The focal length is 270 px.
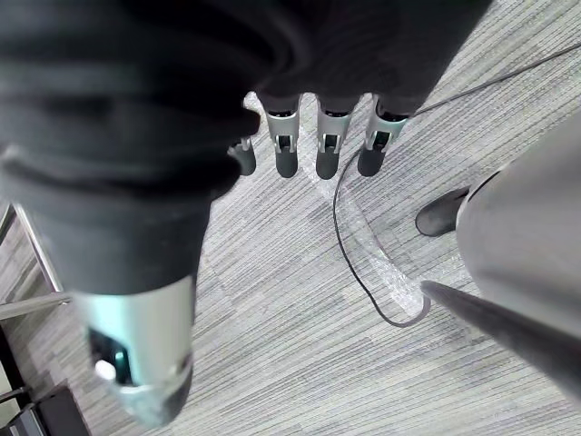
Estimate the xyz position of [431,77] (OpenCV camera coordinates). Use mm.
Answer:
(45, -46, 84)

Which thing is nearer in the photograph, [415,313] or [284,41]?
[284,41]

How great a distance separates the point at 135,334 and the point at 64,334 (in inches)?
56.73

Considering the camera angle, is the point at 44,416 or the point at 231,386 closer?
the point at 231,386

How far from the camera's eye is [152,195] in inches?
2.01

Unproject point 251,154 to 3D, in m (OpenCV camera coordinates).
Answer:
(-0.020, -0.046, 0.170)

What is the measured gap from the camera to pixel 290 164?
0.599ft

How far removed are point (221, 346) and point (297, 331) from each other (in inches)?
10.05

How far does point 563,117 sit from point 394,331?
0.513 m

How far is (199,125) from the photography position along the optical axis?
5.1 centimetres

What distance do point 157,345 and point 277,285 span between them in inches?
26.36

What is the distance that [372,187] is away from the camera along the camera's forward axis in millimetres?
615

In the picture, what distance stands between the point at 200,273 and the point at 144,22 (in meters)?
0.842

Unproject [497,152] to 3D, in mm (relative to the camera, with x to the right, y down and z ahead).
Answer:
(405, -147, 521)

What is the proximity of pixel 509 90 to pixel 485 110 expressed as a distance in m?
0.050

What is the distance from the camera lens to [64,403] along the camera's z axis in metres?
1.110

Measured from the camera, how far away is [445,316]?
1.881 ft

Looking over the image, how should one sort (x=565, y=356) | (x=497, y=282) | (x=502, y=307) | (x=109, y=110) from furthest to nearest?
(x=497, y=282) > (x=502, y=307) > (x=565, y=356) > (x=109, y=110)

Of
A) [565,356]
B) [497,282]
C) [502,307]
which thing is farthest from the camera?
[497,282]

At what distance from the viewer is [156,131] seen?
47 mm

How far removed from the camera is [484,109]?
0.522 meters

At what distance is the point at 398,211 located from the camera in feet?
1.961

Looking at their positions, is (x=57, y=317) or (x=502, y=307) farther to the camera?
(x=57, y=317)
